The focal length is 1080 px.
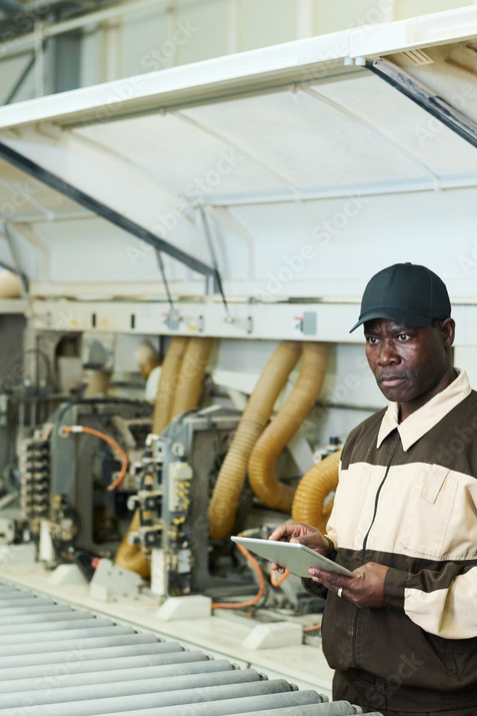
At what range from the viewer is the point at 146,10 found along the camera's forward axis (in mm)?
9049

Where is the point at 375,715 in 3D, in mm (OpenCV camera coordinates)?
(273, 711, 2115)

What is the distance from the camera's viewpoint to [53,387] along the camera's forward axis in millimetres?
7415

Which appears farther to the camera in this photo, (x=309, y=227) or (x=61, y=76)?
(x=61, y=76)

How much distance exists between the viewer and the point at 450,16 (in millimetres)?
3030

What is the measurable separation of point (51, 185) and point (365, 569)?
373 cm

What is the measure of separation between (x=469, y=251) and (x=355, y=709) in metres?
2.79

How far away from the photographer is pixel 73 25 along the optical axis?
9.44 meters

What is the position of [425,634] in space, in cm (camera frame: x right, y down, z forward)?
(41, 60, 231)

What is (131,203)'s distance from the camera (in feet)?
18.9

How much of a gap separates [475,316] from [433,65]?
4.76 ft

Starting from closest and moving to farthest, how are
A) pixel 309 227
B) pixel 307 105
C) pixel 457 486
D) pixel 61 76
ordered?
pixel 457 486 < pixel 307 105 < pixel 309 227 < pixel 61 76

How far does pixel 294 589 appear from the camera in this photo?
206 inches

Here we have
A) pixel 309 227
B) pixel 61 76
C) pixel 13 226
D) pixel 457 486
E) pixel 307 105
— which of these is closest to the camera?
pixel 457 486

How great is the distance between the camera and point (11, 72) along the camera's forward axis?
1071 cm

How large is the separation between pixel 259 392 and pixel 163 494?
0.74 m

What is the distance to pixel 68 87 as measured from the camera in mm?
9823

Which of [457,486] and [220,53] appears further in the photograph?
[220,53]

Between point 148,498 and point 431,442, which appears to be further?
point 148,498

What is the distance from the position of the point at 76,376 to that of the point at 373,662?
5350 millimetres

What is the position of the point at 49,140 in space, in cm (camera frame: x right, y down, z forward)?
(-94, -108, 541)

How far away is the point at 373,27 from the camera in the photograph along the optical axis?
3231 mm

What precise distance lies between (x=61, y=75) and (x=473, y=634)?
8.60m
